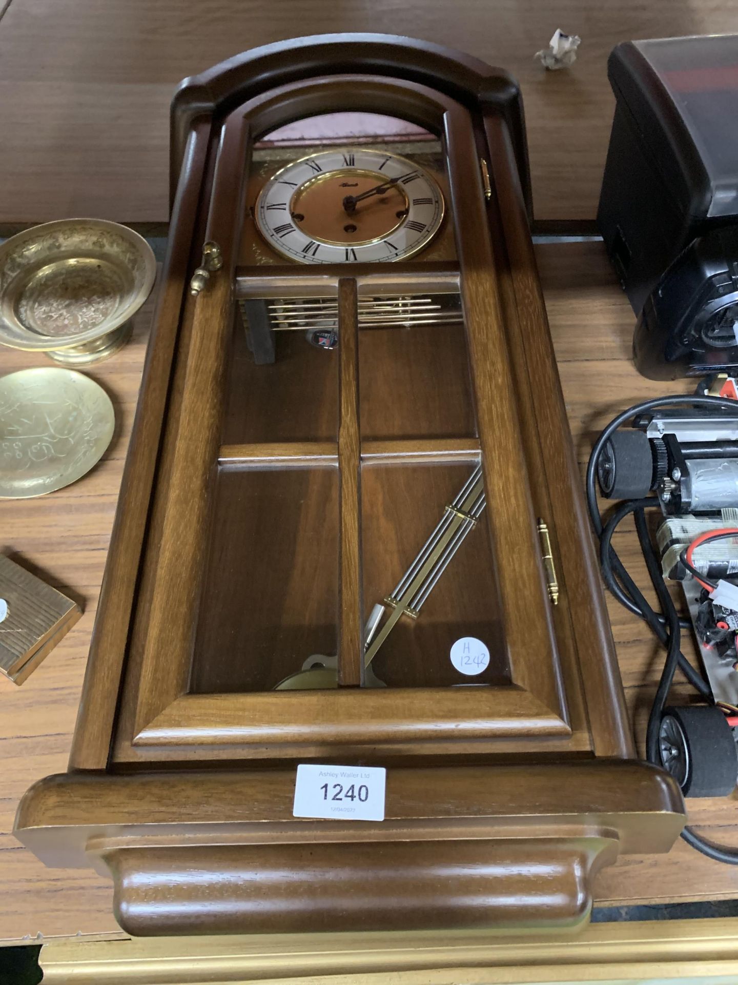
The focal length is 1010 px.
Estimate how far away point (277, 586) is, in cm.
69.7
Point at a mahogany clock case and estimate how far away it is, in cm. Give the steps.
Location: (340, 525)
Edges: (346, 36), (346, 925)
Size in pixels = 925 - 36 = 889 px
Real size ≈ 56.6 cm
Depth = focal length * real size / size in pixels = 1010 * 56.6 / 889 = 64.3 cm
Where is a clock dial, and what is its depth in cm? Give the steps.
Location: (349, 207)
Edges: (255, 213), (442, 203)
Size in pixels = sqrt((442 - 255)^2 + (213 - 203)^2) = 187 px
Real size ≈ 15.0 cm
Depth = focal length * real size / size in pixels = 1010 * 15.0 / 187 = 81.0 cm
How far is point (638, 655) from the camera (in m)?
0.802
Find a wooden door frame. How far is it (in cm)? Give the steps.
Location: (195, 485)
Edges: (337, 746), (362, 76)
Size in pixels = sqrt((362 - 337)^2 + (746 - 76)^2) = 670 px
Real size ≈ 41.3 cm
Depth = focal length * real size / size in pixels = 1010 * 41.3 / 670 = 62.3 cm
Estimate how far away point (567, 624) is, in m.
0.609
